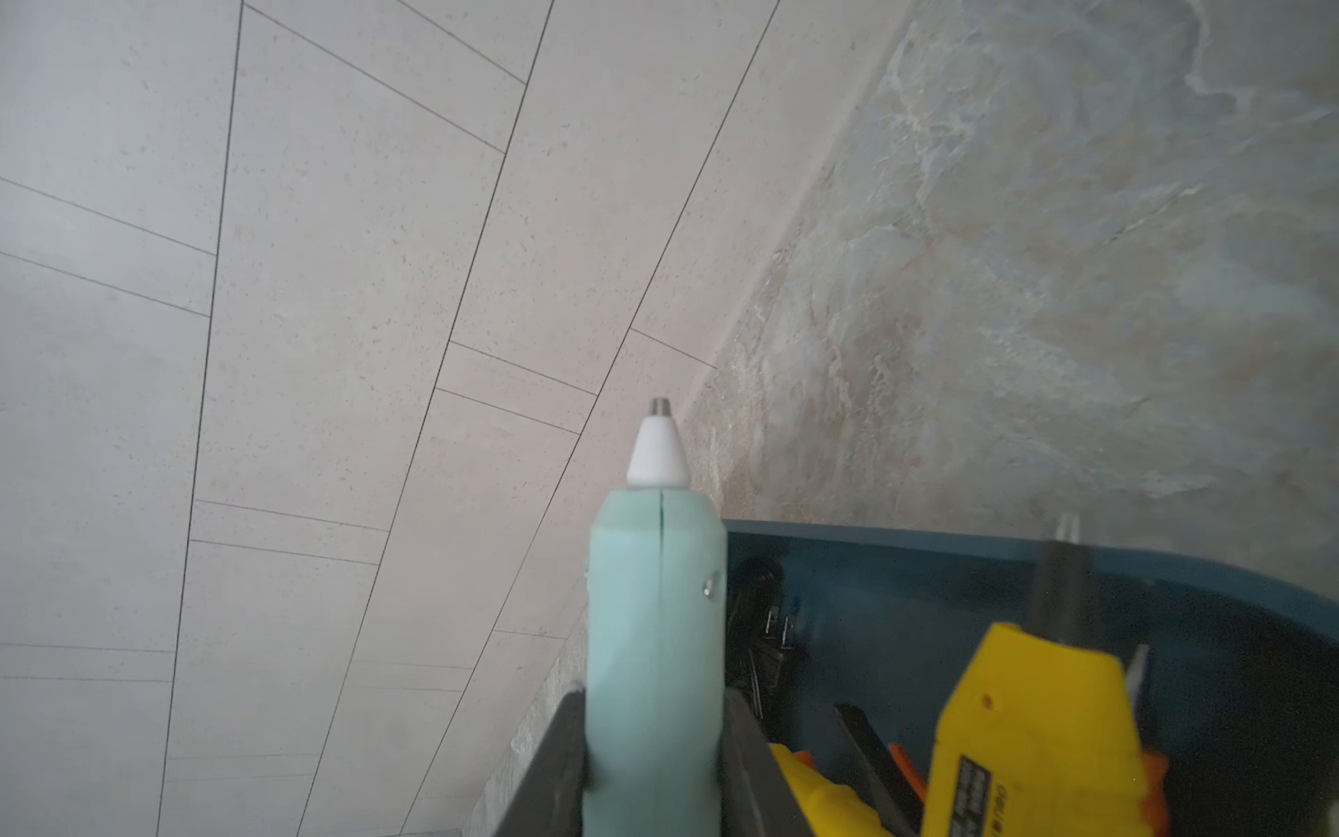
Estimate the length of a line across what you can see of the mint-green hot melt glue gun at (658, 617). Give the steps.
Real span ≈ 2.2 cm
Edges: (587, 616), (724, 619)
Apparent span = √((724 − 587)² + (619 − 616)²) = 137 px
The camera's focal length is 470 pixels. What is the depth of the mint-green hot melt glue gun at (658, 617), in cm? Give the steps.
Distance from the camera = focal length × real span / apparent span = 470 × 2.2 / 137 = 7.5 cm
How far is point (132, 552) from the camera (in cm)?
34.6
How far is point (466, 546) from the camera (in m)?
0.44
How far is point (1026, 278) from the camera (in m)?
0.20
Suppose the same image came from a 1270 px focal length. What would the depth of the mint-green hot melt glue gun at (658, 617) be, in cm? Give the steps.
Distance from the camera = focal length × real span / apparent span = 1270 × 2.2 / 137 = 20.4 cm
